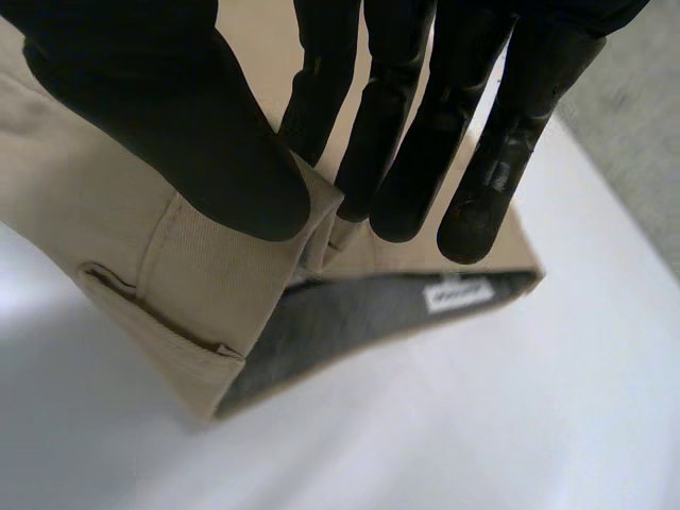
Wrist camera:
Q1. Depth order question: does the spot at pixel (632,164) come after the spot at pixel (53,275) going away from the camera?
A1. yes

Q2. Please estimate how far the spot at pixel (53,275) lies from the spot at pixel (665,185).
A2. approx. 71.9 cm

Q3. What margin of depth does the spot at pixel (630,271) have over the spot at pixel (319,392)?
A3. approx. 31.7 cm

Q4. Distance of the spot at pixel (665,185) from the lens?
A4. approx. 58.3 cm

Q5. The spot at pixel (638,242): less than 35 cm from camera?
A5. no

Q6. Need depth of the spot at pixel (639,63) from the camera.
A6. approx. 56.0 cm

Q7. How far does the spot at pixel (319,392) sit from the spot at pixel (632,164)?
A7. approx. 61.2 cm

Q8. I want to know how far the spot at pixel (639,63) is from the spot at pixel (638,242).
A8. approx. 24.6 cm

